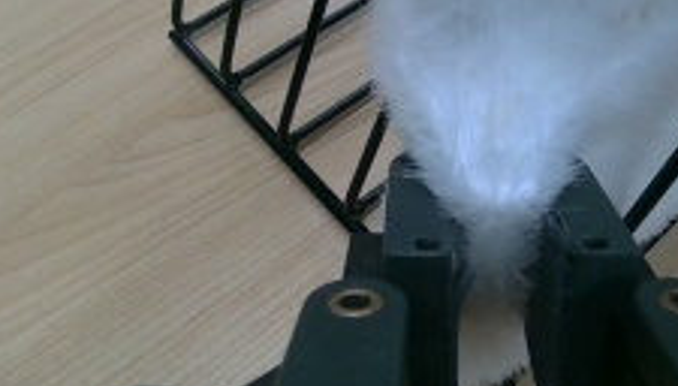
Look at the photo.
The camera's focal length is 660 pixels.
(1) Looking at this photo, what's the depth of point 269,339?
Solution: Around 17.8 centimeters
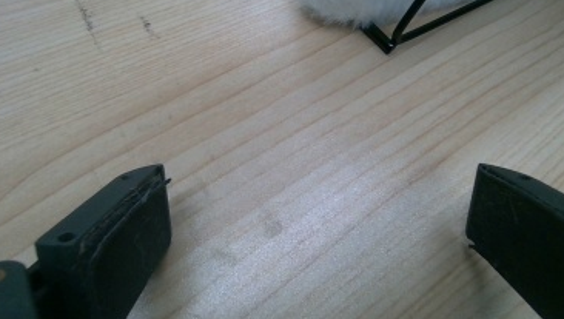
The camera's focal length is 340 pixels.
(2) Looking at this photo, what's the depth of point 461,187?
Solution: Around 11.2 centimeters
